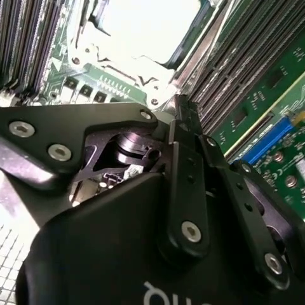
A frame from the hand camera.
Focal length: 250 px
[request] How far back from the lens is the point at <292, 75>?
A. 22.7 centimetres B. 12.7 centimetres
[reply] B
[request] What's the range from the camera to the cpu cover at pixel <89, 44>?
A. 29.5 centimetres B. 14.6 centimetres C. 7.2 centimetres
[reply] B
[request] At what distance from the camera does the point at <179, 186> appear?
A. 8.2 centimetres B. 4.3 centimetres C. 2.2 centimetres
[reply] A
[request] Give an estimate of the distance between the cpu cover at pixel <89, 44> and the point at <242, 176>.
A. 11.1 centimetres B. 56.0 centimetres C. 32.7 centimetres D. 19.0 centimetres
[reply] A
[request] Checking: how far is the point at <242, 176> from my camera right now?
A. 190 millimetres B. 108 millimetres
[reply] B
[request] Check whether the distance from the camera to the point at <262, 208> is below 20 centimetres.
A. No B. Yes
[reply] B
